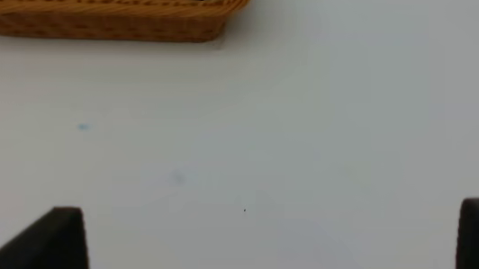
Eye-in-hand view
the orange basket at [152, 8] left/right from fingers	left 0.094 metres
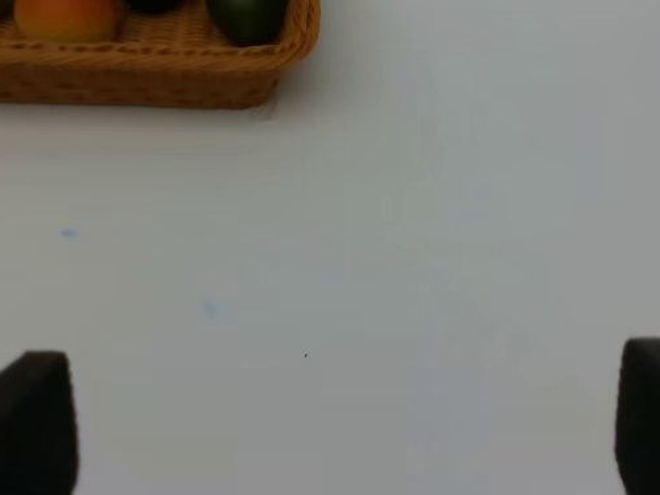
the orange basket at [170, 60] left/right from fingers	left 0.094 metres
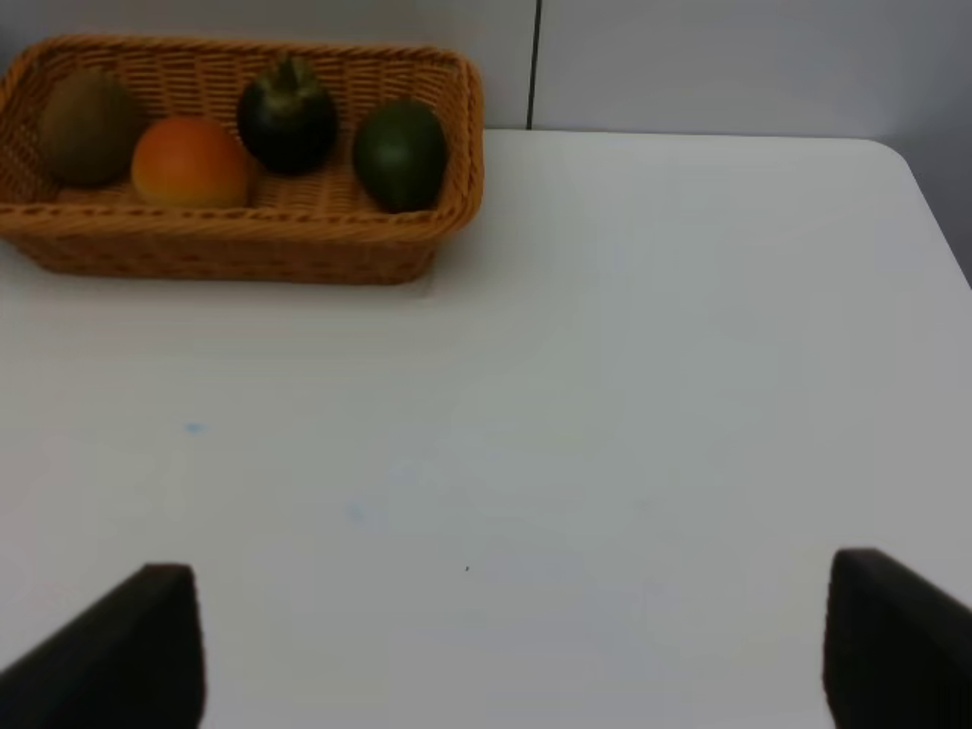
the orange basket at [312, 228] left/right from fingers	left 0.094 metres
